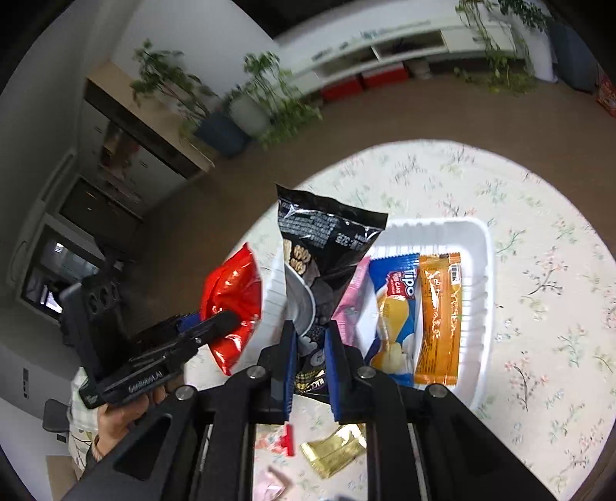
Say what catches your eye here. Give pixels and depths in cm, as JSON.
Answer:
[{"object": "orange bar wrapper", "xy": [439, 320], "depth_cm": 17.8}, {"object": "gold wrapper", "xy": [335, 451], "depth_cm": 17.5}, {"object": "small red-edged packet", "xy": [280, 439], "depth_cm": 22.4}, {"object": "pink packet", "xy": [352, 301], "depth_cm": 23.2}, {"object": "blue cake packet", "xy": [394, 308], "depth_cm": 19.5}, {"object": "black snack bag", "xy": [319, 246], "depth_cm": 10.0}]

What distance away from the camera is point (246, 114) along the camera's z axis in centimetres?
164.4

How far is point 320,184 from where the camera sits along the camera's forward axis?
1.274ft

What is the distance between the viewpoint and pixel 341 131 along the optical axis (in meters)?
1.369

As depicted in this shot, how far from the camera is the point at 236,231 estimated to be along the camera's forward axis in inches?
59.90

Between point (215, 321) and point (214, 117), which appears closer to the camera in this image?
point (215, 321)

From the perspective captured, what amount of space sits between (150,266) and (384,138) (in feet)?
9.007

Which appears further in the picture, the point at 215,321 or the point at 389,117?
the point at 389,117

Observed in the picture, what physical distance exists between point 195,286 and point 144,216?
3.341 meters

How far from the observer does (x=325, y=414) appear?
21.5 cm

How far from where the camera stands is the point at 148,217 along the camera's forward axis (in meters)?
3.517

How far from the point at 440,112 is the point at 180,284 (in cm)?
214.9

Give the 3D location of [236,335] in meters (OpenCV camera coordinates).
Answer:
(-0.062, 0.059, 0.193)

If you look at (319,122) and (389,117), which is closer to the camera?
(389,117)

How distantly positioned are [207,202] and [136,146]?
162.6cm

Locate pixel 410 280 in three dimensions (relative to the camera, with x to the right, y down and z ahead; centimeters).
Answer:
(9.1, 1.1, 20.1)

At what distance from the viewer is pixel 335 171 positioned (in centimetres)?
38.1

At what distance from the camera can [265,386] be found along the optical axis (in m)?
0.073
